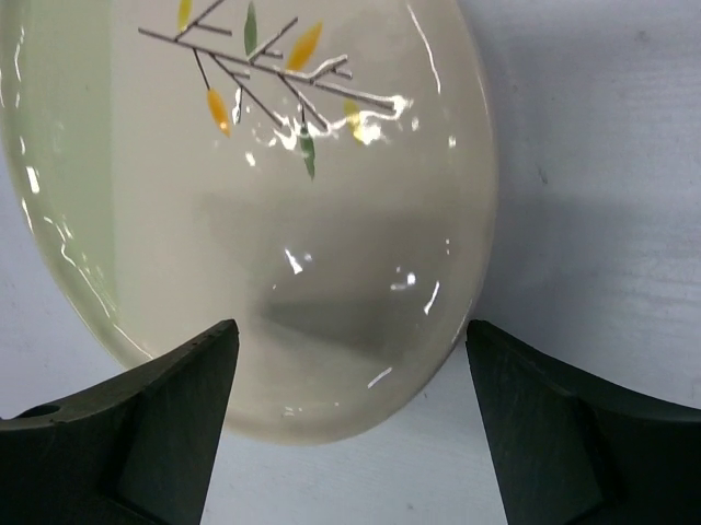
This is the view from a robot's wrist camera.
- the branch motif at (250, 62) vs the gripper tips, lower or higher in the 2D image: higher
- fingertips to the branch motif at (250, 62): 10.1 centimetres
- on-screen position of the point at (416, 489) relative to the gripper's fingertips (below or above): below
